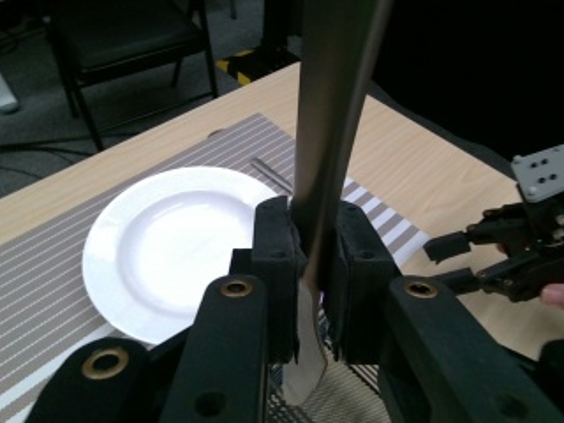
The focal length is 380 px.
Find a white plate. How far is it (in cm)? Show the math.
Pixel: (166, 233)
Edges: (107, 318), (221, 170)
Apparent size = sqrt((221 - 107)^2 + (318 - 170)^2) = 187 px
Physical size: about 19.8 cm
Distance = focal length * physical size / apparent size = 380 * 19.8 / 187 = 40.2 cm
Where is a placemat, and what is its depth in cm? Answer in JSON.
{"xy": [9, 314], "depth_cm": 35.7}
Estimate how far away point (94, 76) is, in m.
1.047
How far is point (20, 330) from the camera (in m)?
0.348
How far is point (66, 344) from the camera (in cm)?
34.3
